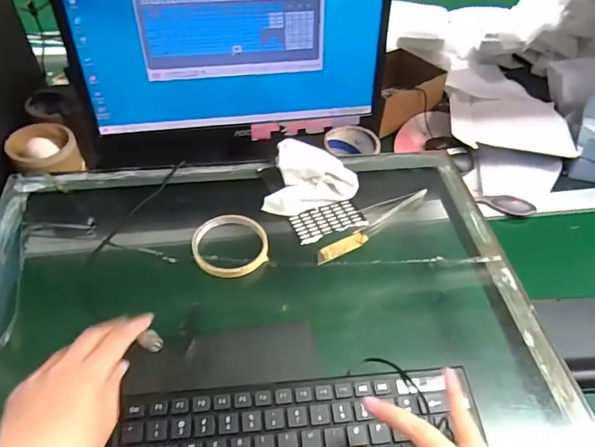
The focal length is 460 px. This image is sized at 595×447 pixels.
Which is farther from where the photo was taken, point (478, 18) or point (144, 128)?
point (478, 18)

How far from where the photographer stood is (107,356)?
340 millimetres

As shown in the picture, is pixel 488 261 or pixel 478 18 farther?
pixel 478 18

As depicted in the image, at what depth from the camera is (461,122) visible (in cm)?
79.7

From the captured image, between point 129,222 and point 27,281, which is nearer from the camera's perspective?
point 27,281

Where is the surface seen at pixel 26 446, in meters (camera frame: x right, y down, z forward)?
(-0.174, 0.143, 0.293)

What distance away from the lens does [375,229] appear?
55.3cm

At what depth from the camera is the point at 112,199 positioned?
22.59 inches

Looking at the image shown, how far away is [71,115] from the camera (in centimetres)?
67.4

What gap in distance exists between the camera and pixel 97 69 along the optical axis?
0.610m

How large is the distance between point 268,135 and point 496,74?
1.726ft

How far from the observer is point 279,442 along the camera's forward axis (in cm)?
36.8

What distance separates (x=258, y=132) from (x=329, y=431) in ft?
1.518

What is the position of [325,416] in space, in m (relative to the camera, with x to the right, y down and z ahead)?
(0.024, 0.161, 0.381)

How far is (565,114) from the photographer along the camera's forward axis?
0.841m

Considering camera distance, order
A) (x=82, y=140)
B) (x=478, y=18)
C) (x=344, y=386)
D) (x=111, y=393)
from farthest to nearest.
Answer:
1. (x=478, y=18)
2. (x=82, y=140)
3. (x=344, y=386)
4. (x=111, y=393)

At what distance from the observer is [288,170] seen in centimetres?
56.8

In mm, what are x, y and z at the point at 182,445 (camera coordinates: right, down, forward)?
(-92, 177, 363)

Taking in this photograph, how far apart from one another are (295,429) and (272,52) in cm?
48.3

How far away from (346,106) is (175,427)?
518 mm

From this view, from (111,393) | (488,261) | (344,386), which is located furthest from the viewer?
(488,261)

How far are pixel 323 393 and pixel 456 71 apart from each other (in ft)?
2.490

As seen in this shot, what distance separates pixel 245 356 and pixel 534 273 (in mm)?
489
